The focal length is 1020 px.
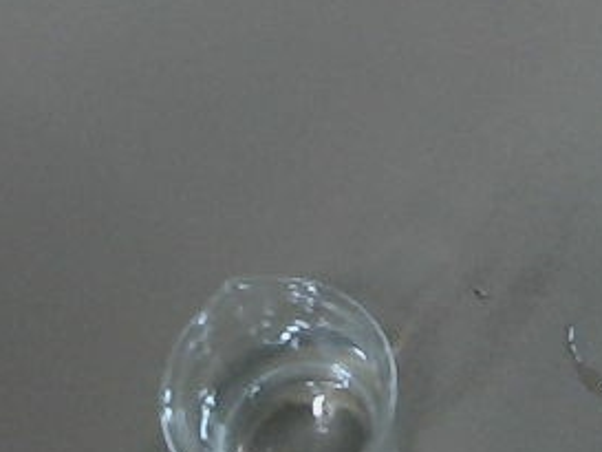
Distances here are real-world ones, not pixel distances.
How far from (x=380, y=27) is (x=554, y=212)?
0.088 meters

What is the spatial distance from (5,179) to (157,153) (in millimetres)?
48

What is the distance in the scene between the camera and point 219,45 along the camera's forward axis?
33.9 cm

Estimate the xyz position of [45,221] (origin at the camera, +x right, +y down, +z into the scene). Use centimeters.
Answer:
(-7.8, -0.2, 31.5)

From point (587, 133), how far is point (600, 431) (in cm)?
9.2

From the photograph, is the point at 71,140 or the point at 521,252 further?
the point at 71,140

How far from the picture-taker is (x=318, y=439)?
27.3 centimetres

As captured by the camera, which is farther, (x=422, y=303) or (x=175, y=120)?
(x=175, y=120)

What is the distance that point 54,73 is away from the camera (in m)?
0.341

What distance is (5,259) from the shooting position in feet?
1.018

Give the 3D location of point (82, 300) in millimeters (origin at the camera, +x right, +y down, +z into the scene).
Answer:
(-63, 21, 301)

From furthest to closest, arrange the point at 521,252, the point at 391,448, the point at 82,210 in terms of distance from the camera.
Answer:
1. the point at 82,210
2. the point at 521,252
3. the point at 391,448

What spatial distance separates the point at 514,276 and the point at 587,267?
21 millimetres

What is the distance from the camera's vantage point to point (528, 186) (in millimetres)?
300

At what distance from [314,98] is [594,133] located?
88mm

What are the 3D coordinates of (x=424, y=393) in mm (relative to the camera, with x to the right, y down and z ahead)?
(33, 45, 275)

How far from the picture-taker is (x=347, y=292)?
0.956 feet

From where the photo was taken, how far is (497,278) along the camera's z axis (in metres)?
0.287

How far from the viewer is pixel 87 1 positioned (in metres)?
0.355

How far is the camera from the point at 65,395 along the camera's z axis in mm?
288

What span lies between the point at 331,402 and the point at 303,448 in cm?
1.4

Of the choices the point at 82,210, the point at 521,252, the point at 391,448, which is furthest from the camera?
the point at 82,210

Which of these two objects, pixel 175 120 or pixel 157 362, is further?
pixel 175 120
